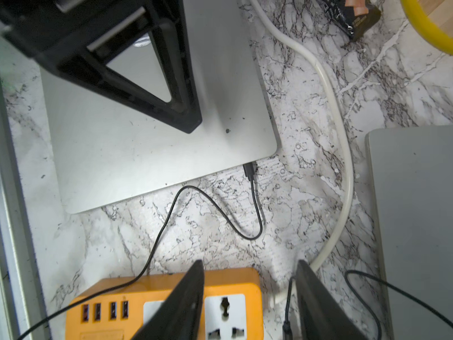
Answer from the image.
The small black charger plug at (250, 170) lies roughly 4.1 in from the fingertips.
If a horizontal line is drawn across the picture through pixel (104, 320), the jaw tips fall above it.
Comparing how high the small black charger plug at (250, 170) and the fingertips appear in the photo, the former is higher.
